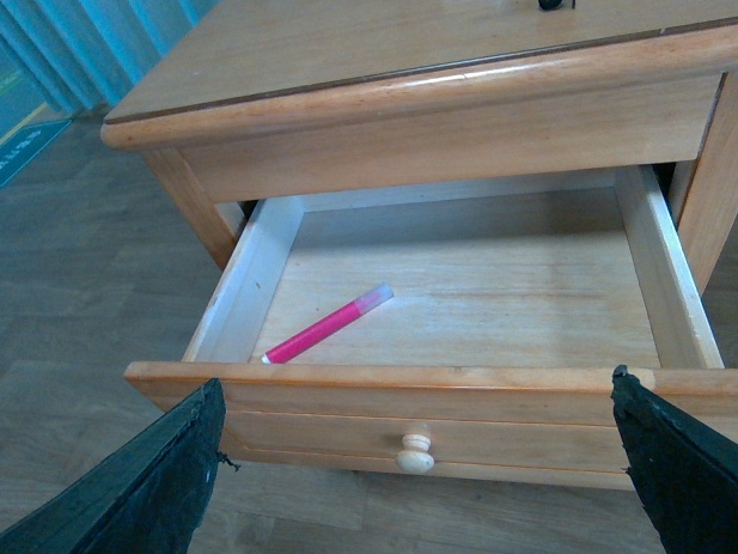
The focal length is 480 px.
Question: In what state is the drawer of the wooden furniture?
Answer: The drawer is open.

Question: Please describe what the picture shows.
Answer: The picture shows a gripper's two dark fingers in front of a light wooden piece of furniture, with its drawer pulled out and a pink marker lying inside.

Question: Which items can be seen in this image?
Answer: A wooden table with a drawer, a round knob, a pink marker, two dark gripper fingers, a grey floor and a blue curtain-like surface are visible.

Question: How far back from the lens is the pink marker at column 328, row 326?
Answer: 42.1 centimetres or so.

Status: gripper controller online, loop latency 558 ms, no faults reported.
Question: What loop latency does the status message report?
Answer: 558 ms

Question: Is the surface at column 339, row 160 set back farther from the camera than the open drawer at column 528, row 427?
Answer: Yes

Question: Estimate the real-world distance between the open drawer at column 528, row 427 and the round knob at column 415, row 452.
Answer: Around 6.8 centimetres, point to point.

